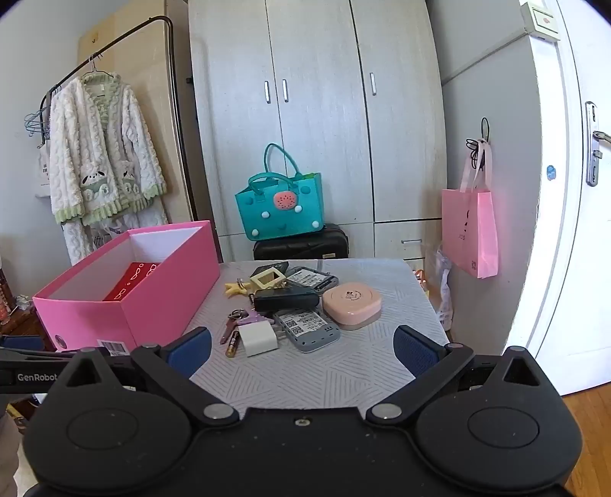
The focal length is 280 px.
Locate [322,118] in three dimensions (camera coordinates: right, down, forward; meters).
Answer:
(0.086, -0.599, 1.051)

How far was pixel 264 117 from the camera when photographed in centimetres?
106.0

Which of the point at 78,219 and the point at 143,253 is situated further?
the point at 78,219

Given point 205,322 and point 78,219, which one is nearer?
point 205,322

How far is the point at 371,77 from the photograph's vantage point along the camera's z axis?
3.145 feet

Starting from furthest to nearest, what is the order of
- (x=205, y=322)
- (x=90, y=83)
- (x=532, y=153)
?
1. (x=90, y=83)
2. (x=532, y=153)
3. (x=205, y=322)

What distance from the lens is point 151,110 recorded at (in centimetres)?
113.2

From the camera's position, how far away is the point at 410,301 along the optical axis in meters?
0.406

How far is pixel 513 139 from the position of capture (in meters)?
0.569

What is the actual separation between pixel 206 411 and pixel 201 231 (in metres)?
0.448

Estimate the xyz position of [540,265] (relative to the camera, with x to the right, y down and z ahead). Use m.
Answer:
(0.626, 0.000, 0.553)

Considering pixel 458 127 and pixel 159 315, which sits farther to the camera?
pixel 458 127

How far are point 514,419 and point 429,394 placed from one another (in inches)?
0.94

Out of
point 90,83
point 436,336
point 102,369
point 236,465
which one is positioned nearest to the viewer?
point 236,465

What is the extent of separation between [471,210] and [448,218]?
15.5 cm

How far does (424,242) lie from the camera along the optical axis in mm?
1253

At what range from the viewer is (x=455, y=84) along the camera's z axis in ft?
2.884

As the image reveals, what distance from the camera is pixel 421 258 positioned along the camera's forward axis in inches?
50.71

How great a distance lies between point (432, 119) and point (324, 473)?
1297 mm

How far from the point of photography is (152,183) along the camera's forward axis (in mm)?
1145

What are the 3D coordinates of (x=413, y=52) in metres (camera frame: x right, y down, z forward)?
(0.474, -0.897, 0.887)

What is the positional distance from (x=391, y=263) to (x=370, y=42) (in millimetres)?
995

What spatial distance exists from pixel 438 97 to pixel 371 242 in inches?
29.02
